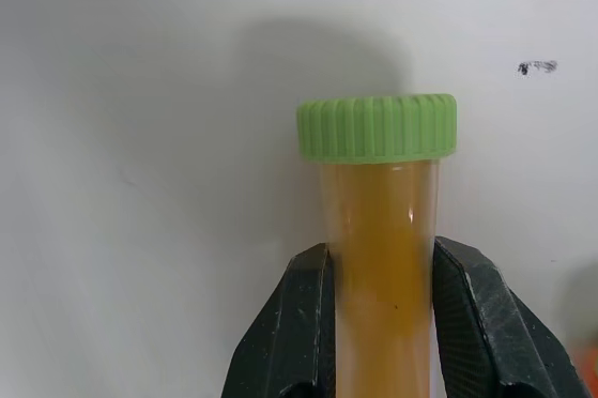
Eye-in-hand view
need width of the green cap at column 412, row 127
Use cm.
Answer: 1.2
